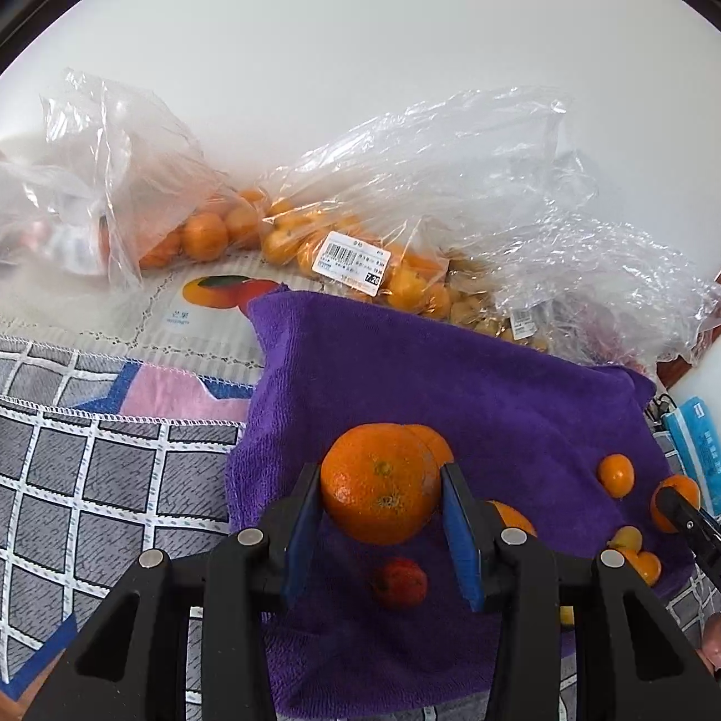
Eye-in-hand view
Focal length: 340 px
Hey, quick one: which is bigger in the real world, the small red fruit located at x=400, y=582 or the large orange located at x=381, y=489?
Answer: The large orange.
Which way in the image, up or down, should the robot move the purple towel located at x=529, y=424 to put it at the small red fruit located at x=400, y=582?
Answer: Down.
Consider the purple towel located at x=529, y=424. Is the large orange located at x=381, y=489 to its right or its left in the image?
Answer: Left.
Direction check: does moving the purple towel located at x=529, y=424 to the small red fruit located at x=400, y=582 mean going left or right in the image?
Answer: Left.
The purple towel located at x=529, y=424 is staying where it is; to get the small red fruit located at x=400, y=582 there, must it go farther from the camera or closer to it?
Answer: Farther.
